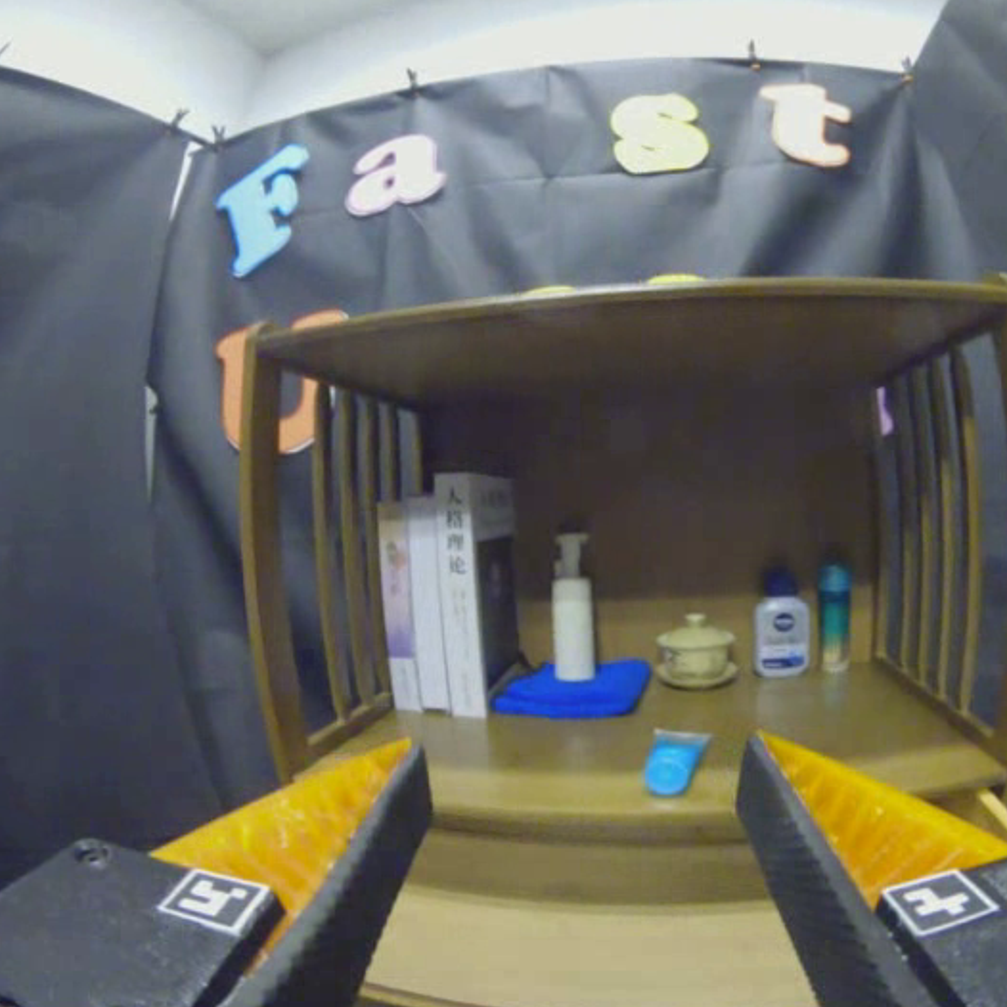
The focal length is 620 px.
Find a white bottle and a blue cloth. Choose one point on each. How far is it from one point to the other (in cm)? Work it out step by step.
White bottle: at (780, 623), depth ~ 64.8 cm
Blue cloth: at (533, 693), depth ~ 58.1 cm
Gap across the image ~ 27.2 cm
Depth gap = 64.8 - 58.1 = 6.7 cm
Straight-line distance = sqrt(gap across the image**2 + depth gap**2) = sqrt(27.2**2 + 6.7**2) = 28.0 cm
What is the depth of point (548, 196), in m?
1.108
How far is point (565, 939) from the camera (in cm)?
33.3
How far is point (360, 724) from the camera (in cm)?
50.6
